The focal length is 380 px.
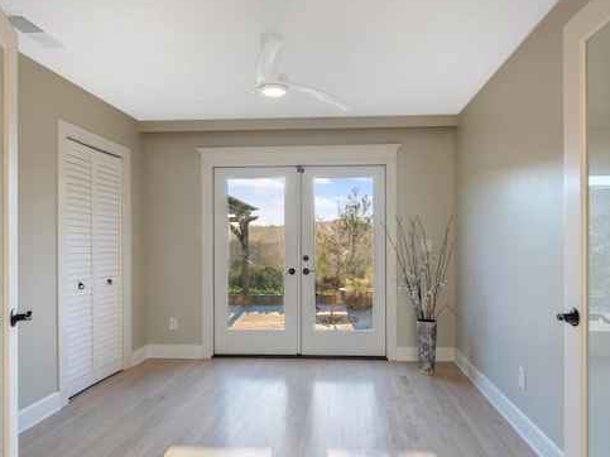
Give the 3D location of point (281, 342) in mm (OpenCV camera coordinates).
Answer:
(-244, 1206, 3978)

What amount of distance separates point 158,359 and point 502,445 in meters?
3.29

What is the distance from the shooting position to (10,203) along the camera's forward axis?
4.80 feet

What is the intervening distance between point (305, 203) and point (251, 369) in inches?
68.2

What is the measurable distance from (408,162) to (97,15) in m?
2.82

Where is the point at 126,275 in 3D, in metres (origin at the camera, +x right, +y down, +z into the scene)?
(-1.73, 0.47, 3.80)

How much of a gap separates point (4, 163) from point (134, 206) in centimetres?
263

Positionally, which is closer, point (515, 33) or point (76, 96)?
point (515, 33)

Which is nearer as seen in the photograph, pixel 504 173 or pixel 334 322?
pixel 504 173

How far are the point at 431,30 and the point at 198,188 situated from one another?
274 centimetres

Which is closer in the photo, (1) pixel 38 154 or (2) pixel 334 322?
(1) pixel 38 154

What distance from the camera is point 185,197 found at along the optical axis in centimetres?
412

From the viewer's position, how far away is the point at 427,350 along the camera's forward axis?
3424mm

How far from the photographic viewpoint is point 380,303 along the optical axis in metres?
3.88

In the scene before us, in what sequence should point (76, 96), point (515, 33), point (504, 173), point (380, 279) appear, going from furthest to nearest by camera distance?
point (380, 279) > point (76, 96) > point (504, 173) > point (515, 33)

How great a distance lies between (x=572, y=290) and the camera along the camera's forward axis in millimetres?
1373

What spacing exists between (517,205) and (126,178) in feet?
11.3

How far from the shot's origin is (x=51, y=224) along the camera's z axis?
9.47 ft

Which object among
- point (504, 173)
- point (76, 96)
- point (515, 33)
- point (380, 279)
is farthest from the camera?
point (380, 279)

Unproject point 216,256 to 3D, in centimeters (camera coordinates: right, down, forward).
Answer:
(-93, 31, 408)

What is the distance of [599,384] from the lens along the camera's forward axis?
49.3 inches

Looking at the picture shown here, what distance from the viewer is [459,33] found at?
2.25m

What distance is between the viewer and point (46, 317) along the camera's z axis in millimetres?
2797
